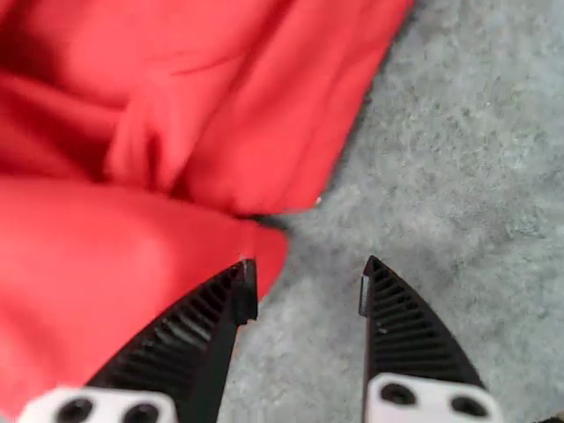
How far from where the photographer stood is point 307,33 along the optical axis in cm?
14.2

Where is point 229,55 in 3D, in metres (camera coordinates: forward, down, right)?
(0.145, -0.054, -0.015)

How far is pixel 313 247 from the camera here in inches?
6.42

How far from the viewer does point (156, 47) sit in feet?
0.477

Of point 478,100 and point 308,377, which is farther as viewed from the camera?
point 308,377

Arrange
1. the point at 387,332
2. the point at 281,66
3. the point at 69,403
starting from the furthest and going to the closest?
the point at 281,66
the point at 387,332
the point at 69,403

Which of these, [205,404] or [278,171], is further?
[278,171]

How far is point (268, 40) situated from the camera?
0.144 meters

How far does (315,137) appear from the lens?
0.152 meters

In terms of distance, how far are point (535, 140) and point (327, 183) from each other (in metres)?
0.080

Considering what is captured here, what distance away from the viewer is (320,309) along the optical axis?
0.557 ft

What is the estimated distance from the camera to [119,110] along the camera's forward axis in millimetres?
153

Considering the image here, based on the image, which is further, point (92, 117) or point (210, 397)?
point (92, 117)

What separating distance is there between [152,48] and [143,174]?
4.6 cm

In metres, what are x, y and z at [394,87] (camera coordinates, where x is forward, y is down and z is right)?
(0.149, -0.044, 0.046)

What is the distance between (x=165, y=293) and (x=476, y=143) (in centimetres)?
13.3

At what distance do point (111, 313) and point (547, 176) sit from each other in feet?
0.591

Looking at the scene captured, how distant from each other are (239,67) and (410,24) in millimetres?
63

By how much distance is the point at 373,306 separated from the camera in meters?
0.104

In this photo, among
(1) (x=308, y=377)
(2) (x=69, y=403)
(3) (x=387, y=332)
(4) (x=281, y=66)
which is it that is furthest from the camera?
(1) (x=308, y=377)

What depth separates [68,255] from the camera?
0.503 ft

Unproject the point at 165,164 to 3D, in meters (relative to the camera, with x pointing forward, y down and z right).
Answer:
(0.154, -0.016, -0.041)

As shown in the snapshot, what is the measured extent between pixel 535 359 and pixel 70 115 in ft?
0.716
